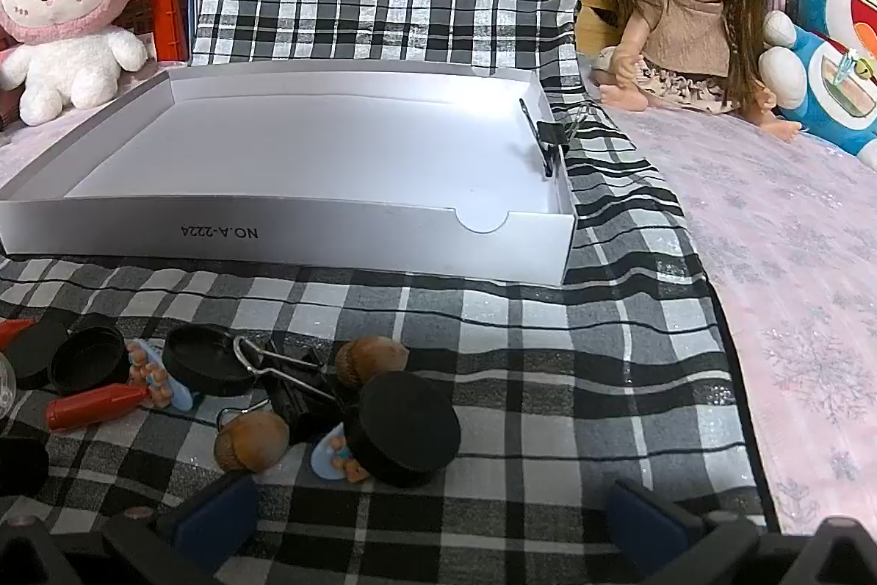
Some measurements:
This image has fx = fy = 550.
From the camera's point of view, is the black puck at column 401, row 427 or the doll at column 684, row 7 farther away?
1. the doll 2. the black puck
1
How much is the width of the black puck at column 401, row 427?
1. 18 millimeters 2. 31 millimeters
2
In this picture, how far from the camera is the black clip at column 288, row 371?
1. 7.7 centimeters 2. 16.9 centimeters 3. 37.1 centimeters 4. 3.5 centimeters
2
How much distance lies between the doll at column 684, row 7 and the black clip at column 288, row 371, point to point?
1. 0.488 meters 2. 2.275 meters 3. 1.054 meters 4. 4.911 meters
1
